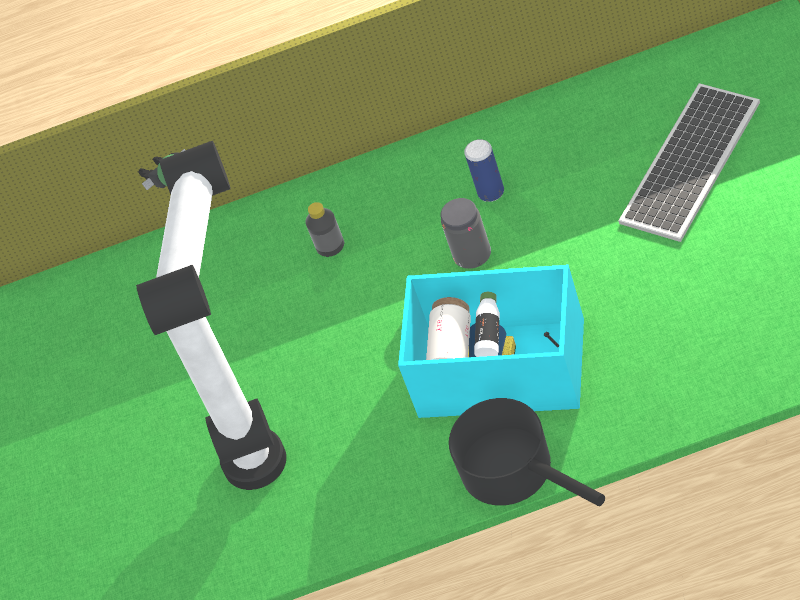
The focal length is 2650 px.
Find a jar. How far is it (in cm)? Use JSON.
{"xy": [465, 233], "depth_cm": 496.3}
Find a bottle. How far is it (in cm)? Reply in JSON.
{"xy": [487, 326], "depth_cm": 478.2}
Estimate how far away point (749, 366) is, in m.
4.782
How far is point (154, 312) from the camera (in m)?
4.414
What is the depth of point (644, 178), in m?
5.073
